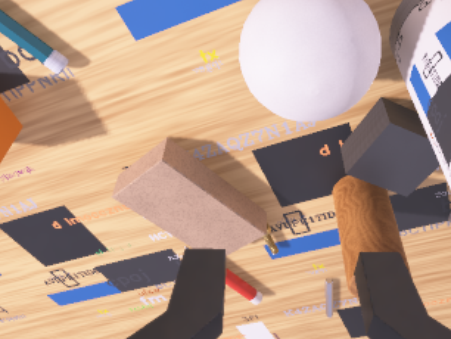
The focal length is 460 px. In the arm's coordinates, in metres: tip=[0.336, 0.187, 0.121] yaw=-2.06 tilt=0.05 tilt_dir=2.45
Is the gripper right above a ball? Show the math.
Ball: pixel (310, 49)
Where the gripper would land: (278, 52)
Error right in the image ≈ 0.012 m
Error up in the image ≈ 0.003 m
Image right, in the arm's axes = (cos(yaw), sin(yaw)) = (cos(-2.06), sin(-2.06)) = (-0.470, -0.883)
Image up, in the arm's axes = (-sin(yaw), cos(yaw)) = (0.883, -0.470)
Move = error right × image right + error up × image up = 0.012 × (-0.470, -0.883) + 0.003 × (0.883, -0.470) = (-0.003, -0.012) m
New position = tip + move = (0.336, 0.187) + (-0.003, -0.012) = (0.333, 0.175) m
Distance to move = √((-0.003)² + (-0.012)²) = 0.012 m
Lined up (within 0.02 m)? 0.012 < 0.02, so yes
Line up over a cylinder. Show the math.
Cylinder: pixel (364, 223)
Where the gripper would land: (278, 52)
Error right in the image ≈ 0.062 m
Error up in the image ≈ -0.125 m
Image right, in the arm's axes = (cos(yaw), sin(yaw)) = (cos(-2.06), sin(-2.06)) = (-0.470, -0.883)
Image up, in the arm's axes = (-sin(yaw), cos(yaw)) = (0.883, -0.470)
Move = error right × image right + error up × image up = 0.062 × (-0.470, -0.883) + (-0.125) × (0.883, -0.470) = (-0.140, 0.004) m
New position = tip + move = (0.336, 0.187) + (-0.140, 0.004) = (0.196, 0.191) m
Distance to move = √((-0.140)² + 0.004²) = 0.140 m
Lined up before moving (within 0.02 m)? 0.140 ≥ 0.02, so no
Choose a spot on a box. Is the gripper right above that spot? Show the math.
Box: pixel (189, 201)
Where the gripper would land: (278, 52)
Error right in the image ≈ -0.050 m
Error up in the image ≈ -0.134 m
Image right, in the arm's axes = (cos(yaw), sin(yaw)) = (cos(-2.06), sin(-2.06)) = (-0.470, -0.883)
Image up, in the arm's axes = (-sin(yaw), cos(yaw)) = (0.883, -0.470)
Move = error right × image right + error up × image up = -0.050 × (-0.470, -0.883) + (-0.134) × (0.883, -0.470) = (-0.095, 0.107) m
New position = tip + move = (0.336, 0.187) + (-0.095, 0.107) = (0.241, 0.294) m
Distance to move = √((-0.095)² + 0.107²) = 0.143 m
Lined up (within 0.02 m)? 0.143 ≥ 0.02, so no
